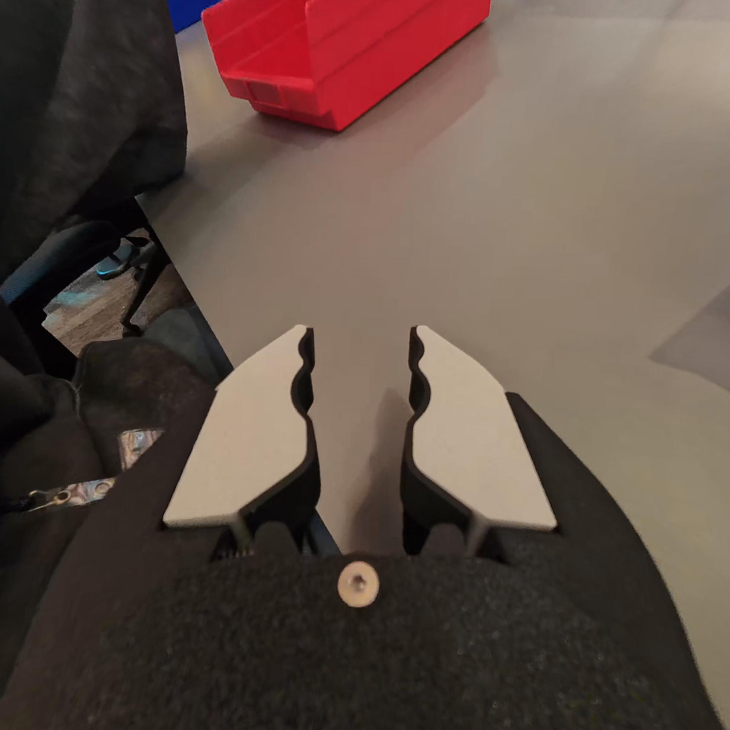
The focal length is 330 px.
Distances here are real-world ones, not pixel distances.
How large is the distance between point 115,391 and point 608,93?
0.503 m

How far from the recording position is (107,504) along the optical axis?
6.4 cm

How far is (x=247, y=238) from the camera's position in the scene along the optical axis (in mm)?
297

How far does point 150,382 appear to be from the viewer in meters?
0.308

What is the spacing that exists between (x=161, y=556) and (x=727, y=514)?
18.0 cm

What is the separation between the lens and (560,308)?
0.596 ft

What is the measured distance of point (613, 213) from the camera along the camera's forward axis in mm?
205

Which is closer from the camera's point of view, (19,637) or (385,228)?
(19,637)

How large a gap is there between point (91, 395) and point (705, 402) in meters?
0.446

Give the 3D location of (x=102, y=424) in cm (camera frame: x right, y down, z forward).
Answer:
(-21.9, 4.9, 27.6)

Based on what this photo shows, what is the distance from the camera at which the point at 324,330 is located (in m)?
0.218

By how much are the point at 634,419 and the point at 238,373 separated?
0.536ft

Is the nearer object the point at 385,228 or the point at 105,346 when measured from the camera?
the point at 385,228

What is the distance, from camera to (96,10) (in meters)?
0.250

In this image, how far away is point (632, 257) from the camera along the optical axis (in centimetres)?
18.6

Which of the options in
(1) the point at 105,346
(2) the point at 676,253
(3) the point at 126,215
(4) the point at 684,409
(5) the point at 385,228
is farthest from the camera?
(3) the point at 126,215

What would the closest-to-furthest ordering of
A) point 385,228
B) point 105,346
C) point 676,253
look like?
point 676,253 → point 385,228 → point 105,346

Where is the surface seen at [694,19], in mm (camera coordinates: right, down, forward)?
(292, -308, 287)

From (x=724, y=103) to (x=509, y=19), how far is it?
296 mm

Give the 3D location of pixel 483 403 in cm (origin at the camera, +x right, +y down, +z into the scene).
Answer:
(3.1, 1.0, 8.9)

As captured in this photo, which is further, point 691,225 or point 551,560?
point 691,225

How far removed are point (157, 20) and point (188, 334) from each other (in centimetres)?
28.0

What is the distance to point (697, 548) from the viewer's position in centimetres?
12.1
